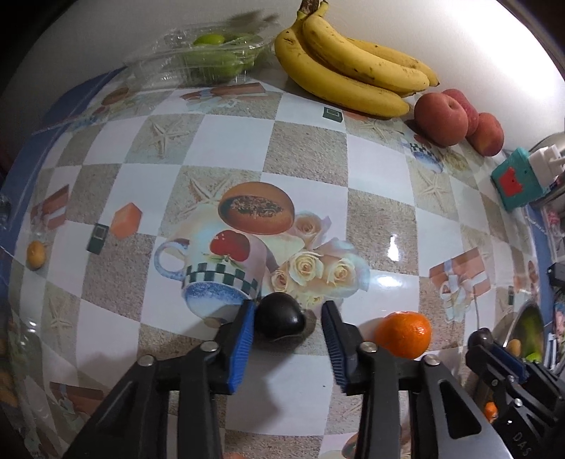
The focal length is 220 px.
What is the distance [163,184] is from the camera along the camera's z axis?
0.14m

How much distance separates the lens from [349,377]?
6.5 centimetres

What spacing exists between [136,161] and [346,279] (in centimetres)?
20.0

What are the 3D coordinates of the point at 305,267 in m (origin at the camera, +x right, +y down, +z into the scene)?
(0.012, 0.013, 0.141)

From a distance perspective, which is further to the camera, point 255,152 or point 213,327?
point 255,152

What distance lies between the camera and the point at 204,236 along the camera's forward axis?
0.456ft

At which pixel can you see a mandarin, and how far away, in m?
(404, 334), 0.104 m

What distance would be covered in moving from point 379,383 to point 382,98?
0.25 m

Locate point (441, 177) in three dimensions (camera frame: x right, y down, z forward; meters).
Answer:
(0.173, -0.079, 0.186)

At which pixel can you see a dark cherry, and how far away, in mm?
[279, 321], 107 mm

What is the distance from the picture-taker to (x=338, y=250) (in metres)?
0.15

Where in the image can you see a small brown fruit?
(35, 254)

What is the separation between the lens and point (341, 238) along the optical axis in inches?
5.90

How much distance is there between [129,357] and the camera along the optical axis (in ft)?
0.35

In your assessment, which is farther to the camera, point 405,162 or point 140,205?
point 405,162

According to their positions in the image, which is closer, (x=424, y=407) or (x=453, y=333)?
(x=424, y=407)

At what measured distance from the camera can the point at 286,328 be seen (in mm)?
106

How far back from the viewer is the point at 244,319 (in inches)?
3.58

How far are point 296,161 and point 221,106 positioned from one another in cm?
10.3
